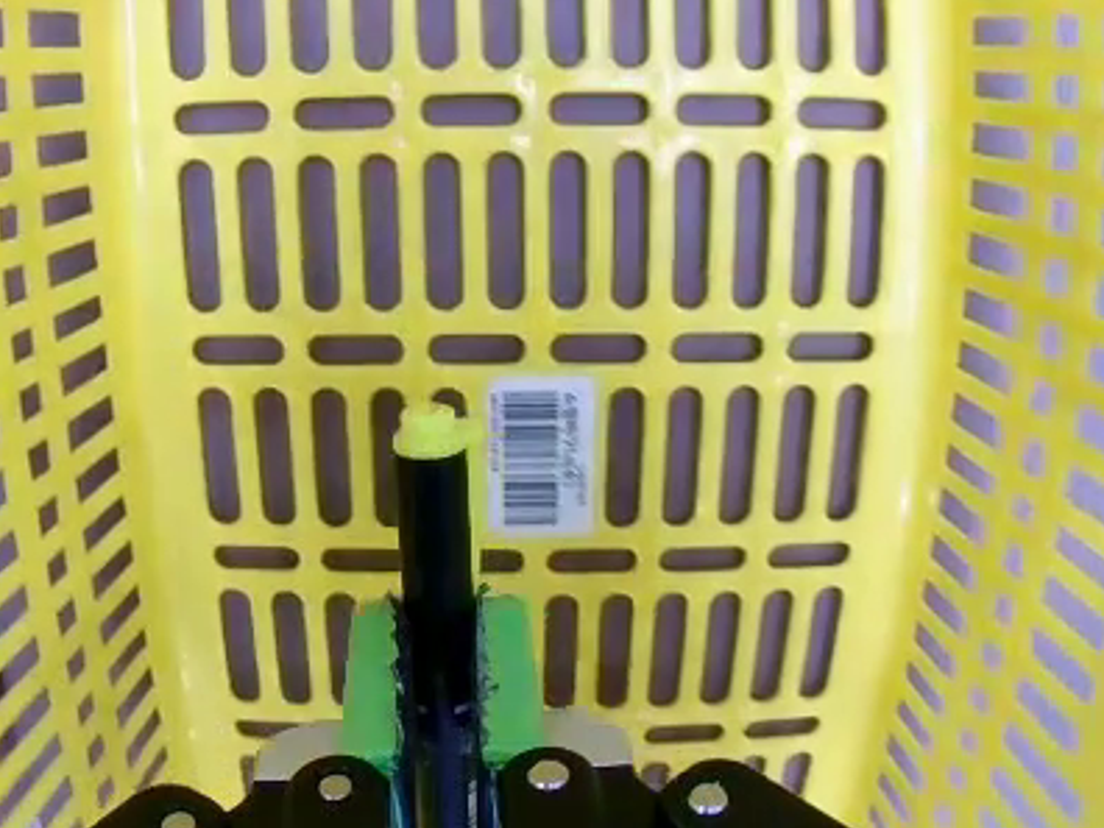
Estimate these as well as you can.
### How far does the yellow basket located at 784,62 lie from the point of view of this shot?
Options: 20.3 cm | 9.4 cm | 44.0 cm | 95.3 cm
20.3 cm

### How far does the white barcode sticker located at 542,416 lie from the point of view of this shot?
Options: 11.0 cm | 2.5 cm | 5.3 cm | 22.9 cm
22.9 cm

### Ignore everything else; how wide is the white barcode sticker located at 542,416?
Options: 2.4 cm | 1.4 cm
2.4 cm

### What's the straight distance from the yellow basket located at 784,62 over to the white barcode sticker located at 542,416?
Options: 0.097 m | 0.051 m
0.097 m

